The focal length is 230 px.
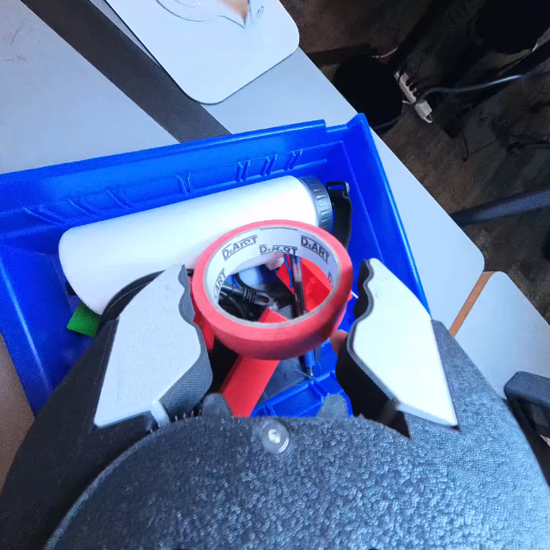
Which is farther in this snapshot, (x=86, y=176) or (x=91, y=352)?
(x=86, y=176)

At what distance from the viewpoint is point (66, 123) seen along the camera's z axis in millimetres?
216

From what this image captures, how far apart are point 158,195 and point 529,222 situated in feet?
6.809

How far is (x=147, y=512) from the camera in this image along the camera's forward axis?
4.0 cm

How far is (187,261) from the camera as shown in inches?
6.67

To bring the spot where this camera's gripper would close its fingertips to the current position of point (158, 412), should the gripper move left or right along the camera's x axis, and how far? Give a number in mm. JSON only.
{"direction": "left", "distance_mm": 30}

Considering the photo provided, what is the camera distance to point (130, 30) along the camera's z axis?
9.19 inches

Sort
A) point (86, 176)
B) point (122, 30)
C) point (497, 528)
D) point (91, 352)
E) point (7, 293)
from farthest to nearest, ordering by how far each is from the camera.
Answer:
1. point (122, 30)
2. point (7, 293)
3. point (86, 176)
4. point (91, 352)
5. point (497, 528)

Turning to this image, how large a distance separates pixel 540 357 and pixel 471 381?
47.0 centimetres

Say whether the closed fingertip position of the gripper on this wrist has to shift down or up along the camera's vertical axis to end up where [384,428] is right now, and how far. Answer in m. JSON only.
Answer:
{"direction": "down", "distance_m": 0.042}

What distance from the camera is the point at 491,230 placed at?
1331 mm

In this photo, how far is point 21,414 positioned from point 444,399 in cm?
30.7

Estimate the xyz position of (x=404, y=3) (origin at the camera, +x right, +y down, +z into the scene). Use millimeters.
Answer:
(702, -1472, 1249)

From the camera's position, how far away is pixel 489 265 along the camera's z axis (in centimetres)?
131.3

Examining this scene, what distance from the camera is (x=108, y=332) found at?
80 mm

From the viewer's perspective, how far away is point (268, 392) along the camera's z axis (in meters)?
0.205

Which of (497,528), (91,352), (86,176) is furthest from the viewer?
(86,176)

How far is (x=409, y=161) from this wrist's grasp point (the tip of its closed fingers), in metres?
1.403

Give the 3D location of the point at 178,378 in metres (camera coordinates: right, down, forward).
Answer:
(-0.027, 0.029, 0.065)

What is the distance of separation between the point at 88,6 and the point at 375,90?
47.14 inches

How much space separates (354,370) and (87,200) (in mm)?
191

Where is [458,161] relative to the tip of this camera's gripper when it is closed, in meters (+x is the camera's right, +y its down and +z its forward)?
(1.026, -0.628, 1.146)

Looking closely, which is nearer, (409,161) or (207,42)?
(207,42)

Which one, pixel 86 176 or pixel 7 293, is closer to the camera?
pixel 86 176

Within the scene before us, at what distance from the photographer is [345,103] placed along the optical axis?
0.972 feet

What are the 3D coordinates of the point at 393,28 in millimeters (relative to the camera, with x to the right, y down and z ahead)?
(628, -1308, 1223)

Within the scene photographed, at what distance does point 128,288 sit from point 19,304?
81 millimetres
